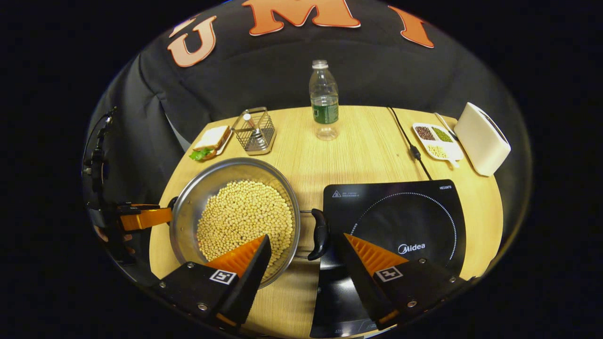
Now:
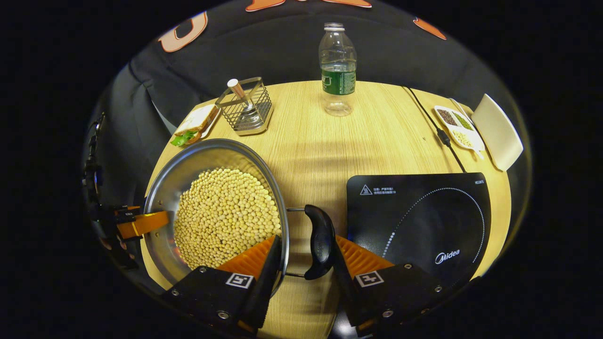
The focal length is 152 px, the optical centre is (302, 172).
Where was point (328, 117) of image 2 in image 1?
[318, 141]
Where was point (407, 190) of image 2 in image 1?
[369, 195]
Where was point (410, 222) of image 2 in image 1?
[370, 218]
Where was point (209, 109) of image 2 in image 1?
[223, 130]
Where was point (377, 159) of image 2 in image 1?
[354, 174]
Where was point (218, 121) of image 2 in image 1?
[230, 141]
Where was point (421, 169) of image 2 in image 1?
[391, 180]
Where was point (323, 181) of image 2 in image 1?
[311, 192]
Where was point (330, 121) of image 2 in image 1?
[319, 144]
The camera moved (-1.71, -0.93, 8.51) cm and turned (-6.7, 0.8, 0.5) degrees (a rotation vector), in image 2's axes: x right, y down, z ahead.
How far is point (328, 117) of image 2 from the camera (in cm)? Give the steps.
In image 1: (318, 141)
Lens distortion: too large to triangulate
Depth by eye ≈ 28.2 cm
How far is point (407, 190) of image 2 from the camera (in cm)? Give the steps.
In image 1: (369, 195)
Lens distortion: too large to triangulate
Depth by eye ≈ 14.4 cm
